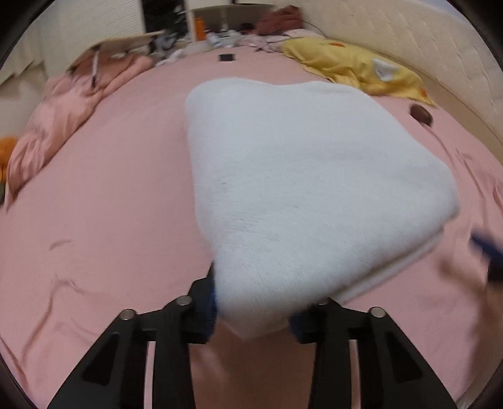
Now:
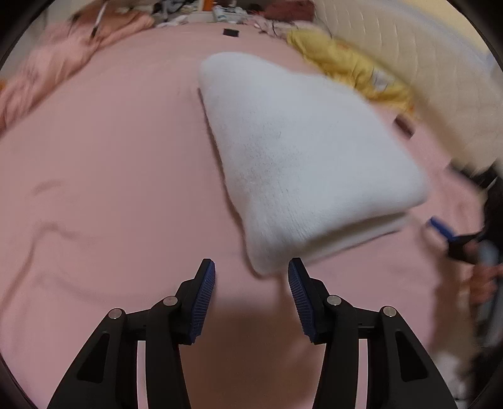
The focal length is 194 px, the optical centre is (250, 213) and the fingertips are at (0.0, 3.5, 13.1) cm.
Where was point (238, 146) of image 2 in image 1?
[214, 190]
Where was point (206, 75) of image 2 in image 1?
[187, 112]
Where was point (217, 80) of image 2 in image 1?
[195, 116]
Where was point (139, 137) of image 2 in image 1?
[135, 188]
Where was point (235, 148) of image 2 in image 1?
[211, 194]
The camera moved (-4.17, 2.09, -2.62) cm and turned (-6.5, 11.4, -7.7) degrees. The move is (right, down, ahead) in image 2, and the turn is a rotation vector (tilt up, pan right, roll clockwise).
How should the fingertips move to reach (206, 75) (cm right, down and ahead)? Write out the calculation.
Match in image 1: (187, 112)
Lens distortion: large, but it has little effect on this depth
Corrected for the turn = (187, 112) rotated by (6.5, -11.4, 7.7) degrees = (153, 59)
Shift in x = 153 - 206 = -53 px
Pixels from centre = 153 - 250 = -97 px
Depth = (focal length * move right - pixels from centre * move ahead) / shift = (194 * (-4.17) - (-97) * (-2.62)) / (-53) = (-808.98 - 254.14) / (-53) = -1063.12 / (-53) = 20.1 cm
Right of the camera ~ -5.8 cm
Down from the camera ~ -18.0 cm
From the fingertips = (right, down, depth) - fingertips = (-5.8, -18.0, 20.1) - (0.0, 3.5, 13.1) = (-5.8, -21.5, 7.0) cm
Would closing now pinch that exact spot? no
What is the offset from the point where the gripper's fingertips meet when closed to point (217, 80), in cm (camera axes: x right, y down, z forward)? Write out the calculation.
Match in image 1: (195, 116)
Lens distortion: large, but it has little effect on this depth
Corrected for the turn = (195, 116) rotated by (6.5, -11.4, 7.7) degrees = (162, 67)
Shift in x = 162 - 217 = -55 px
Pixels from centre = 162 - 250 = -88 px
Depth = (focal length * move right - pixels from centre * move ahead) / shift = (194 * (-4.17) - (-88) * (-2.62)) / (-55) = (-808.98 - 230.56) / (-55) = -1039.54 / (-55) = 18.9 cm
Right of the camera ~ -4.0 cm
Down from the camera ~ -15.9 cm
From the fingertips = (right, down, depth) - fingertips = (-4.0, -15.9, 18.9) - (0.0, 3.5, 13.1) = (-4.0, -19.4, 5.8) cm
Would closing now pinch that exact spot? no
